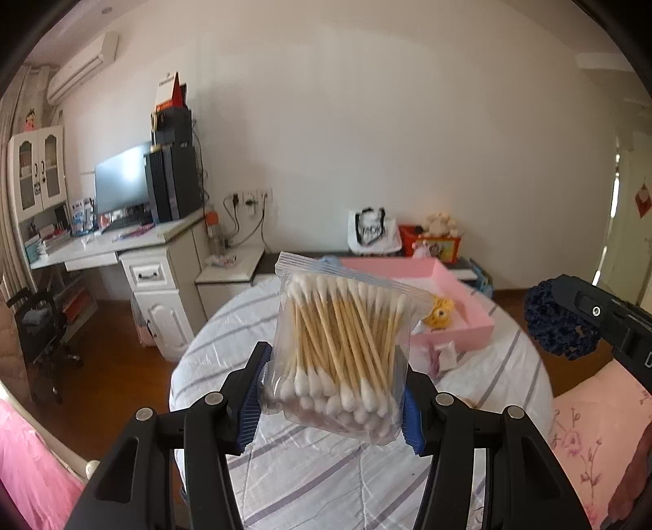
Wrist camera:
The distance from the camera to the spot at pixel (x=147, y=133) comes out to one hundred fourteen centimetres.
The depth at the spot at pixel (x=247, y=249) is one hundred fifty-two centimetres.
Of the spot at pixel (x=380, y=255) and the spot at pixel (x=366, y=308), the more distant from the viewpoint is the spot at pixel (x=380, y=255).
